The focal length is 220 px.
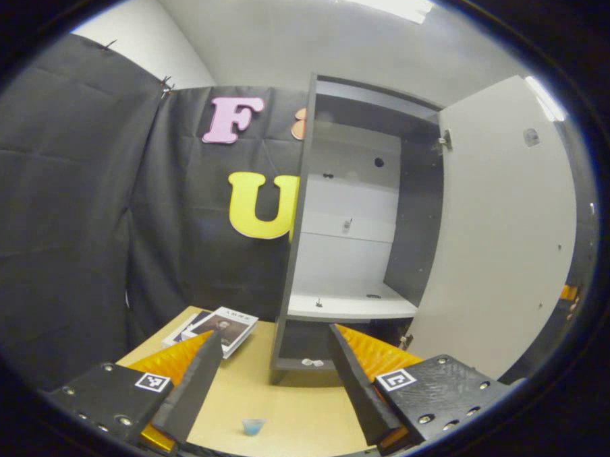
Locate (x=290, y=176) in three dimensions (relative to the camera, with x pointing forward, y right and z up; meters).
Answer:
(0.977, -0.063, 0.276)

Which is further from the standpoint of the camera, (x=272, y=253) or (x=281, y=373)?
(x=272, y=253)

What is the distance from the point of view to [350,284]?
27.86 inches

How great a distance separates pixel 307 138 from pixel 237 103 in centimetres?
86.4

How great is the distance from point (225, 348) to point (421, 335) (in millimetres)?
558

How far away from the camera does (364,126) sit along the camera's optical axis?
699 mm

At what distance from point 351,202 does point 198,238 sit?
0.698 m

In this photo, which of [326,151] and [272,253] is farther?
[272,253]

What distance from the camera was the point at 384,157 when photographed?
2.494 feet

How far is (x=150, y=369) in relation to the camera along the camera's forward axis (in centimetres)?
6.8

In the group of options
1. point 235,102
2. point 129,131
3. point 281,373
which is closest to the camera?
point 281,373

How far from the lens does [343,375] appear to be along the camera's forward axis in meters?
0.100

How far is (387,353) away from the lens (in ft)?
0.344

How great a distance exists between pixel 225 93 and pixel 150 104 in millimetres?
465

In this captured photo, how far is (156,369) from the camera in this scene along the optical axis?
2.78 inches

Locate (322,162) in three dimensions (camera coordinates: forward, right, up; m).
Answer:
(0.733, 0.069, 0.266)

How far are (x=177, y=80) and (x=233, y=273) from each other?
1.632 m

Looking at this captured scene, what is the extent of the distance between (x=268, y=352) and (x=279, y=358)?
240 mm

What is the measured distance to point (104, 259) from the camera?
620 millimetres

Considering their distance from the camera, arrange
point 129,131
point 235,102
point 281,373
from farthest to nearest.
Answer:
1. point 235,102
2. point 129,131
3. point 281,373

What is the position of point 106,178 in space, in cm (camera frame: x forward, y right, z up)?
(62.1, -85.9, 25.2)

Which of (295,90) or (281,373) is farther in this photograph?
(295,90)

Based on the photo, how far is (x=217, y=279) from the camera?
36.43 inches
